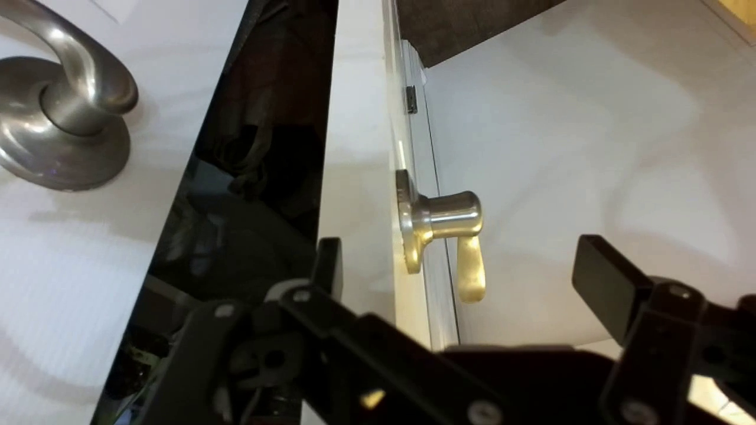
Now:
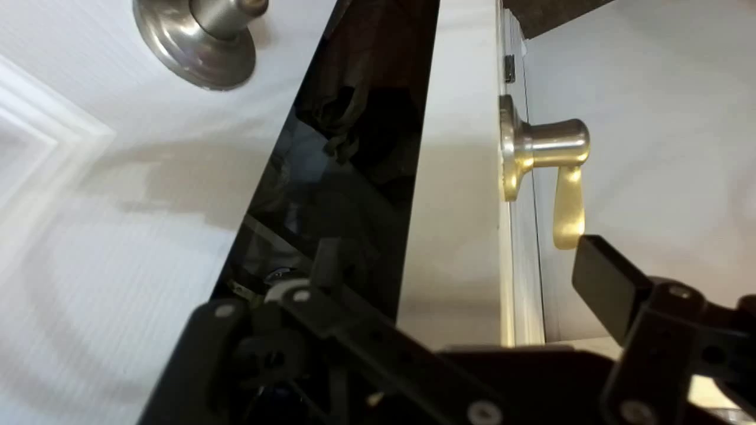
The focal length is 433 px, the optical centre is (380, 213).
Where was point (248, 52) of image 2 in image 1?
[120, 142]
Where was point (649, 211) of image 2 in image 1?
[544, 232]
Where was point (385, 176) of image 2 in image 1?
[298, 208]
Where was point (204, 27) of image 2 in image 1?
[59, 125]
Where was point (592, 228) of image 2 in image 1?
[497, 251]
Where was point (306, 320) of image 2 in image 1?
on the gripper
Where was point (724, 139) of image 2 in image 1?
[600, 163]
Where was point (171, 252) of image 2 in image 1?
[26, 404]
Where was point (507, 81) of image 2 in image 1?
[409, 112]
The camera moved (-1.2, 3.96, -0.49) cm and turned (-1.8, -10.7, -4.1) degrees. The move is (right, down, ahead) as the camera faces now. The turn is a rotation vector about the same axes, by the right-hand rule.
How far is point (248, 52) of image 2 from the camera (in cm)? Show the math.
Same point in image 1: (120, 142)
Lens distortion: small
With the camera's turn undone = (120, 142) rotated by (1.8, 10.7, 4.1) degrees = (224, 120)
Disparity in y = 120 - 52 = 68 px
Pixels from centre = 120 - 213 = -93 px
Depth = (focal length * move down - pixels from centre * move ahead) / disparity = (433 * 3.96 - (-93) * (-0.49)) / 68 = (1714.68 - 45.57) / 68 = 1669.11 / 68 = 24.5 cm
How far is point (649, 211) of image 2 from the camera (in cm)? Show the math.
Same point in image 1: (544, 232)
Lens distortion: small
With the camera's turn undone = (544, 232) rotated by (1.8, 10.7, 4.1) degrees = (643, 235)
Disparity in y = 235 - 211 = 24 px
Pixels from centre = 235 - 213 = 22 px
Depth = (focal length * move down - pixels from centre * move ahead) / disparity = (433 * 3.96 - 22 * (-0.49)) / 24 = (1714.68 - (-10.78)) / 24 = 1725.46 / 24 = 71.9 cm
